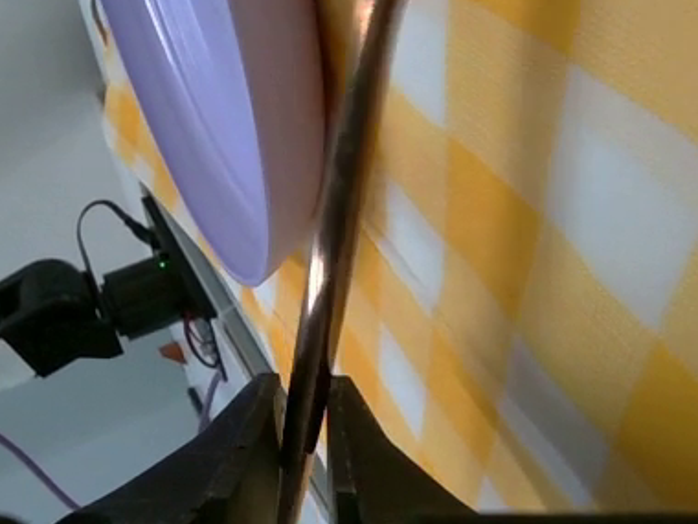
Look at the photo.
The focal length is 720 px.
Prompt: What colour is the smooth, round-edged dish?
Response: Lavender purple

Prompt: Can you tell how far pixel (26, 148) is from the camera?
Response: about 0.797 m

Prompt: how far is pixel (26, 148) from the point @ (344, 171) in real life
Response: about 0.778 m

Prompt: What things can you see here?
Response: A shiny copper-coloured rod, black gripper fingers, a lavender dish, a checked cloth, black equipment and cables

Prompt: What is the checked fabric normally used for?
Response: Covering a table

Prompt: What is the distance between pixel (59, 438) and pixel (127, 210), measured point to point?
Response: about 0.398 m

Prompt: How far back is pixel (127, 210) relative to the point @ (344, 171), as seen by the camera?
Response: about 0.782 m

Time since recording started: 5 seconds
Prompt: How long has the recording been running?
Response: 5 seconds

